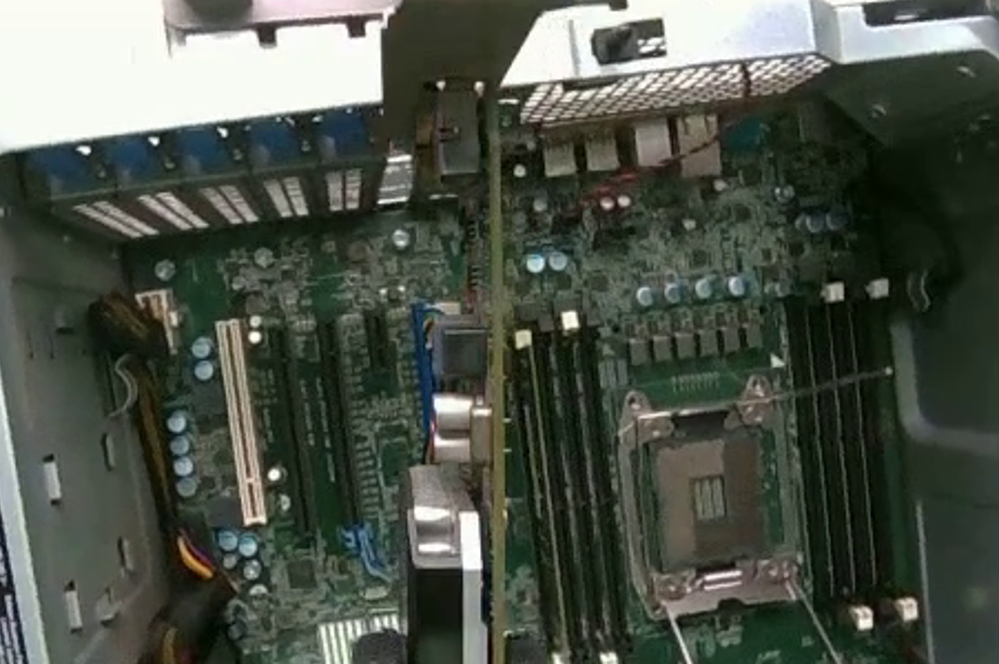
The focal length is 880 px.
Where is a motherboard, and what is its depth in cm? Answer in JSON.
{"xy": [703, 417], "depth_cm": 38.3}
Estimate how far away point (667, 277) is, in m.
0.381
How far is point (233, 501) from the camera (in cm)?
37.1
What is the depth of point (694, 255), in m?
0.380
